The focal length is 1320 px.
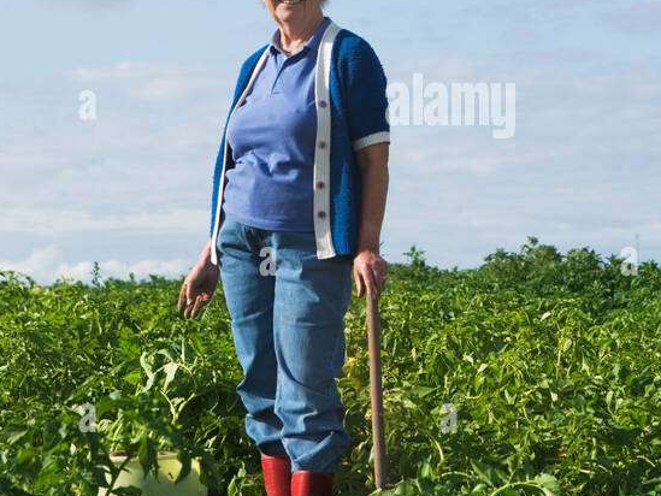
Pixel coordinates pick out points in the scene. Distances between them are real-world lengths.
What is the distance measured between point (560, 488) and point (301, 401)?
3.48 feet

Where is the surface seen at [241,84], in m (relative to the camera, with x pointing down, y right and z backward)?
(-0.69, -0.37, -5.59)

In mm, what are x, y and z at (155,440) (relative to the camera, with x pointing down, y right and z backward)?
(741, -670, -5270)

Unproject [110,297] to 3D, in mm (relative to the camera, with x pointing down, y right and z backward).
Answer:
(325, -1452, -8981)

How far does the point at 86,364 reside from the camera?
262 inches

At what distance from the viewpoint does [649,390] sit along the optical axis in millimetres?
6230

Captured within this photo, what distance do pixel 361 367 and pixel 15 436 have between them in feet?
8.33

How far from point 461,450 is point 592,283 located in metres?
6.56

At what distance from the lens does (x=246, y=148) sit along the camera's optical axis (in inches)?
212

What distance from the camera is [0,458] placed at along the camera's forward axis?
16.6ft

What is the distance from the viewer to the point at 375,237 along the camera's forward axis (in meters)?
5.12

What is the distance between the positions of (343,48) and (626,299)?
21.4 ft

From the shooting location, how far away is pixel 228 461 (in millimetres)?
5858

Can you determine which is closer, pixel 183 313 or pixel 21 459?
pixel 21 459

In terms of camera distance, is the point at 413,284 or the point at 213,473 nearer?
the point at 213,473

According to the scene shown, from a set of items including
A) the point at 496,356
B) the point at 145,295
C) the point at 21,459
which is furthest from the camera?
the point at 145,295

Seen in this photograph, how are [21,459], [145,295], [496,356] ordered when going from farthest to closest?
[145,295]
[496,356]
[21,459]

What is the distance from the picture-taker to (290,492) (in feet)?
17.9

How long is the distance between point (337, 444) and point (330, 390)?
216 millimetres

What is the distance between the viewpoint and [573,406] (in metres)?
5.89

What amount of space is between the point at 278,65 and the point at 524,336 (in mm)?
2830

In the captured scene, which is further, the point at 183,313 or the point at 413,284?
the point at 413,284

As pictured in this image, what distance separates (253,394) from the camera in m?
5.50
